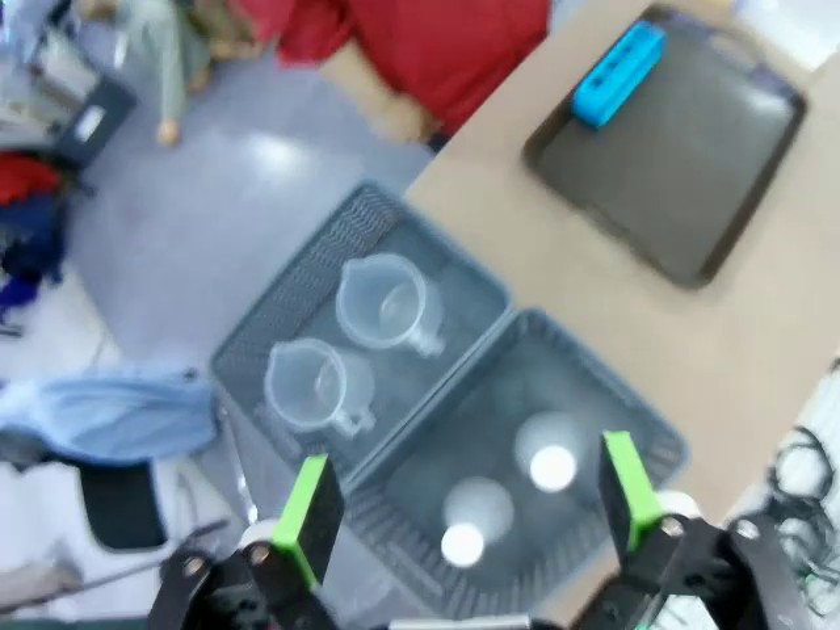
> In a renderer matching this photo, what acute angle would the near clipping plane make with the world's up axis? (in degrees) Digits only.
73
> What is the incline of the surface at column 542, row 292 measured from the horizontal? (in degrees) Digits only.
0
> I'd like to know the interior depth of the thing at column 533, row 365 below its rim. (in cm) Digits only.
11.5
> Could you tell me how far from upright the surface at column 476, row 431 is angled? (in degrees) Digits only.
89
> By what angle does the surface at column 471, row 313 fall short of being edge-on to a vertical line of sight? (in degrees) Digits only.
89
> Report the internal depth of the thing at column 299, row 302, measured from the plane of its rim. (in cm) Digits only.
11.2
